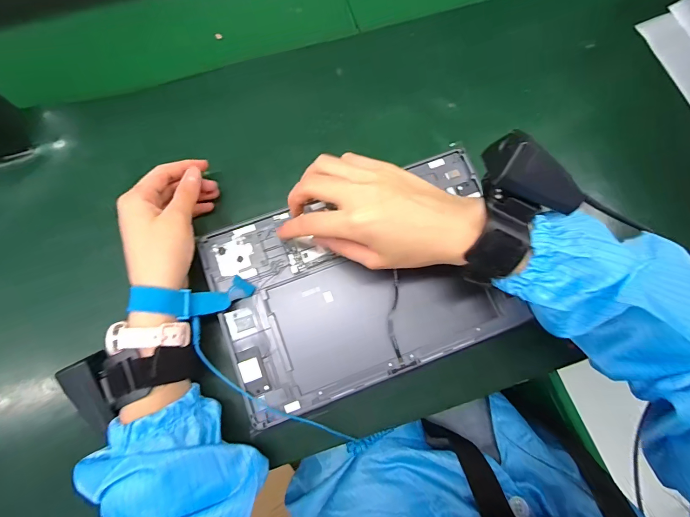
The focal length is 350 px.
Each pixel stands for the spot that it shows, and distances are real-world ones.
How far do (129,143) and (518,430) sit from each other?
0.536m

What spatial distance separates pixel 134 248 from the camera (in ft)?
0.877

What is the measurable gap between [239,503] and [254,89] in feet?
1.213

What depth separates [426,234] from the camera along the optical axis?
0.785ft

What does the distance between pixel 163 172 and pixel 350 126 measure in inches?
7.24

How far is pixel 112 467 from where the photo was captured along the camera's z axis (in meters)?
0.225

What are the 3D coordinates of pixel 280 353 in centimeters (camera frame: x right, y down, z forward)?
(-5.3, 7.9, 29.1)

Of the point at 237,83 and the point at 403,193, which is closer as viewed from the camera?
the point at 403,193

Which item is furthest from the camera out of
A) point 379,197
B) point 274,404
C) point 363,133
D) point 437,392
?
point 437,392

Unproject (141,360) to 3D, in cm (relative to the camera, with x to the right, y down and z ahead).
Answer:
(-14.3, 7.2, 24.7)

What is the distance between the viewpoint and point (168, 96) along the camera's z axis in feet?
1.169

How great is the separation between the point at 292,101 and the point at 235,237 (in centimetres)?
16.4

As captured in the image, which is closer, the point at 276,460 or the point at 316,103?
the point at 276,460

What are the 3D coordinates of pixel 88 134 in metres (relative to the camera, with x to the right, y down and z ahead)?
(-0.254, -0.123, 0.348)

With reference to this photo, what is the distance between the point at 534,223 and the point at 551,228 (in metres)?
0.011

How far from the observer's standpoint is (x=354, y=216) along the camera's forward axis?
0.769 feet

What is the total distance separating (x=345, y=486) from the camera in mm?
389

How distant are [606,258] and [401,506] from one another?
1.043ft

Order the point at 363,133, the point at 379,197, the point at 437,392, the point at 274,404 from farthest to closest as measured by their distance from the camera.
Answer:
the point at 437,392 > the point at 363,133 > the point at 274,404 > the point at 379,197

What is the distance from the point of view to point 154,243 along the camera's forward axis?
0.271 metres

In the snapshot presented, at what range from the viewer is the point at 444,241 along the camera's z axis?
24.2 cm

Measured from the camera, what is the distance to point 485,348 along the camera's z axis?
47.1 cm

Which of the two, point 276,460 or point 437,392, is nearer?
point 276,460
